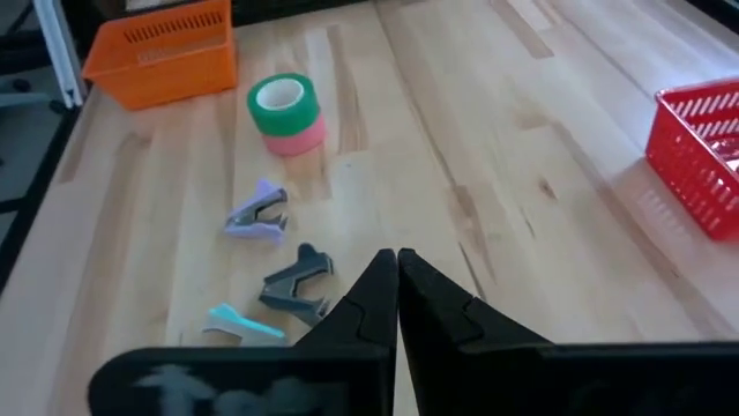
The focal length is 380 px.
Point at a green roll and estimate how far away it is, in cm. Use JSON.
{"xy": [281, 99], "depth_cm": 34.1}
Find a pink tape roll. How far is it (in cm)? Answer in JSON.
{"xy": [283, 145], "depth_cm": 34.6}
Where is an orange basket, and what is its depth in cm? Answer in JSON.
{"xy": [176, 41], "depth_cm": 46.9}
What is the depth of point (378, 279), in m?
0.084
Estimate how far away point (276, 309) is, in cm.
26.6
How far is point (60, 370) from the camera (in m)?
0.258
